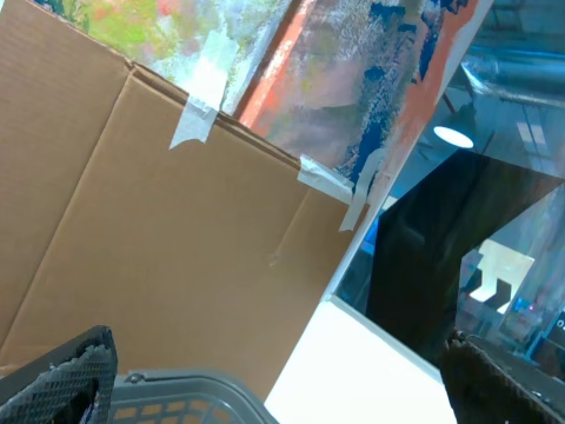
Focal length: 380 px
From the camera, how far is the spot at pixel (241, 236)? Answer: About 65.1 cm.
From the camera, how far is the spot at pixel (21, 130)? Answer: About 38.7 cm.
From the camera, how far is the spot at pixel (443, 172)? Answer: About 82.0 cm.
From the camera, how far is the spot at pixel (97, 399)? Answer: About 8.6 cm.
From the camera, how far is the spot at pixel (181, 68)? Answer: About 47.7 cm.
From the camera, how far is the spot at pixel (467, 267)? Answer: About 74.3 cm.
